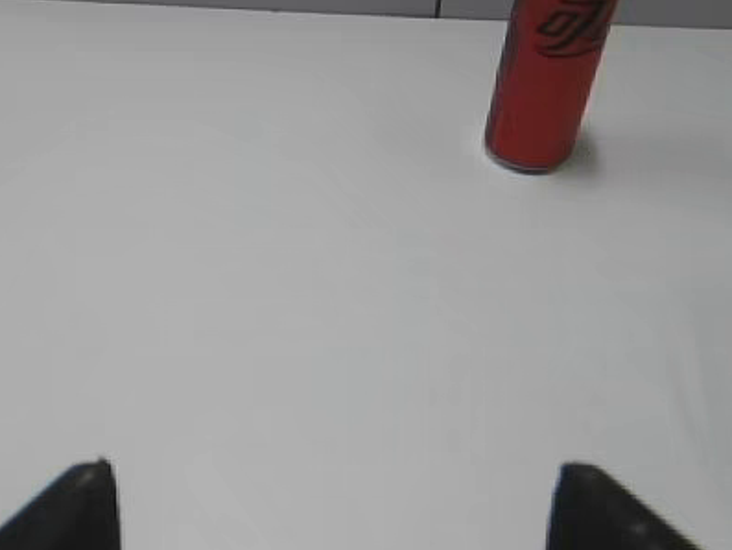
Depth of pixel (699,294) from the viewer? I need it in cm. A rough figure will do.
48 centimetres
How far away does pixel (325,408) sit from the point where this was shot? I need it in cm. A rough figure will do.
41 centimetres
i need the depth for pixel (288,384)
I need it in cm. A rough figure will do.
42 centimetres
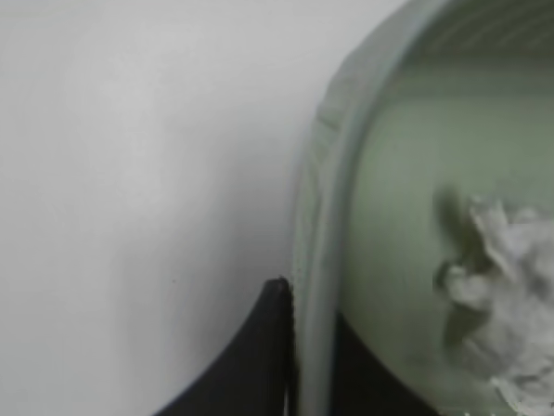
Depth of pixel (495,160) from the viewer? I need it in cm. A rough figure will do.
19 centimetres
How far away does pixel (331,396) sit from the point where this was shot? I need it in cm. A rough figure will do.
7 centimetres
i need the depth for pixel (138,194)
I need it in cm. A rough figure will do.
21 centimetres
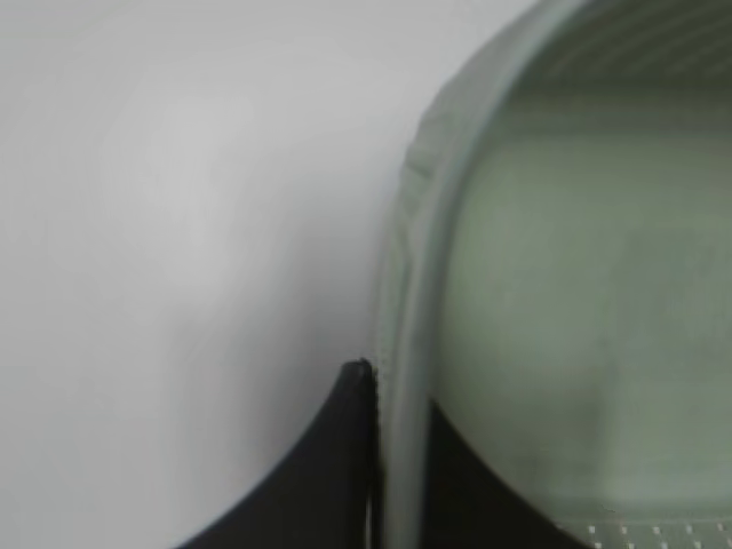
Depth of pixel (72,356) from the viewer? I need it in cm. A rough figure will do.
22 centimetres
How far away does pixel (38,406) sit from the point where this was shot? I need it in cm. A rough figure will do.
22 centimetres
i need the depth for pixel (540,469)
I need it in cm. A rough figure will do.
20 centimetres
